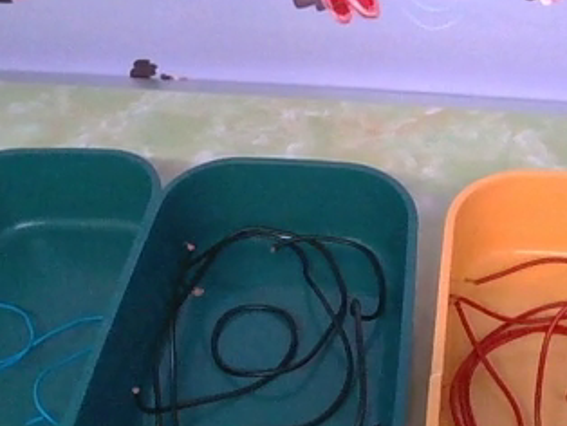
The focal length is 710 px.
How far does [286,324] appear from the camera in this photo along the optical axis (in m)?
0.446

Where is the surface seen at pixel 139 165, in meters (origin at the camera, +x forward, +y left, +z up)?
(0.481, 0.095, 0.031)

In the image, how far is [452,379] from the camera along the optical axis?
396 mm

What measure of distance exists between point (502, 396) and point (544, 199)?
0.415 feet

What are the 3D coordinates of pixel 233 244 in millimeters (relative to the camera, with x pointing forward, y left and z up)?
(497, 34, -23)

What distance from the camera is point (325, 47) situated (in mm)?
627

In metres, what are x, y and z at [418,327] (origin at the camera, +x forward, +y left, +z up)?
(0.425, -0.083, -0.071)

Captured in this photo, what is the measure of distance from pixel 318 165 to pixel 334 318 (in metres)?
0.099

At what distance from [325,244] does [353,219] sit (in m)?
0.028

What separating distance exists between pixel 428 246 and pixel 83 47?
406 mm

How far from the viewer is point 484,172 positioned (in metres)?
0.526

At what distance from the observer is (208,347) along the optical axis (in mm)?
441

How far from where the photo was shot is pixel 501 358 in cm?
40.8

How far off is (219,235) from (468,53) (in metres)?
0.269

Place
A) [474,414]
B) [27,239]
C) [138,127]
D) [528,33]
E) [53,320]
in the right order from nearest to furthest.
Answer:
[474,414] < [53,320] < [27,239] < [528,33] < [138,127]

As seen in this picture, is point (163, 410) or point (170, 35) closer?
point (163, 410)

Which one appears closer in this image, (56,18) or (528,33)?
(528,33)

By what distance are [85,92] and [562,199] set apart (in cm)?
43.8

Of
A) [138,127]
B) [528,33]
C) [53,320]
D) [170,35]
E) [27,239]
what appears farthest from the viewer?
[170,35]

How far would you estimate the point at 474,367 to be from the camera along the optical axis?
40.0 centimetres

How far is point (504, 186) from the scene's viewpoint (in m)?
0.429

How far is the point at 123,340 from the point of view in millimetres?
394

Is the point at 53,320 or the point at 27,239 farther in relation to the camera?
the point at 27,239
